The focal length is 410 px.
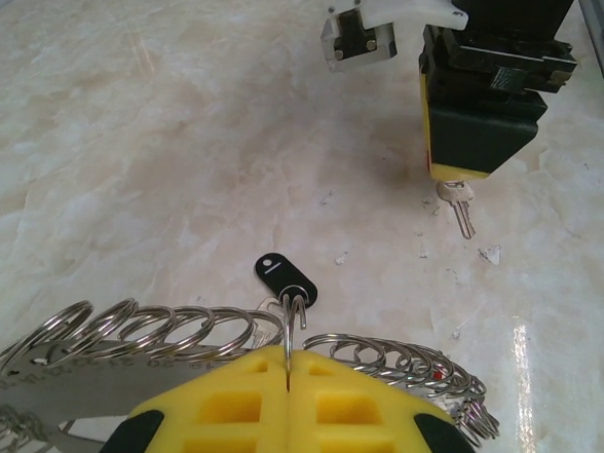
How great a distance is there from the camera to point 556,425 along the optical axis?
20.4 centimetres

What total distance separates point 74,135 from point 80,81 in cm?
8.6

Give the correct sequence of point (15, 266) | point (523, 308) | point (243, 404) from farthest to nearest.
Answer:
point (15, 266)
point (523, 308)
point (243, 404)

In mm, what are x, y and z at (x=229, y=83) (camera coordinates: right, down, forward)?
(-71, -139, 390)

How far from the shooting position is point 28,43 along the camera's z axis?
45.2 cm

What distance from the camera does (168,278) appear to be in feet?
0.853

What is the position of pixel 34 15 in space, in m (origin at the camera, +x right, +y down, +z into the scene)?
(-0.341, -0.269, 0.494)

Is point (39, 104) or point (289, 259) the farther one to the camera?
point (39, 104)

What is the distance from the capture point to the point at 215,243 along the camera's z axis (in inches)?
10.85

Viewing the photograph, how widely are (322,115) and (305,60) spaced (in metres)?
0.093

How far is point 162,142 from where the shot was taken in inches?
13.40

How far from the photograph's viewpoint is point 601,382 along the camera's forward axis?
21.6cm

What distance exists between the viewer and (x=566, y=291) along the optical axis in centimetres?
24.9

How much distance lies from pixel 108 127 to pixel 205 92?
0.095 metres

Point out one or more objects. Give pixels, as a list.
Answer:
- keyring [170,333]

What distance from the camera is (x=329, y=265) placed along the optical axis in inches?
10.38

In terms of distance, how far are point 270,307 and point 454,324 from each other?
0.355 feet

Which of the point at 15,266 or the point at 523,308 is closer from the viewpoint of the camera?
the point at 523,308
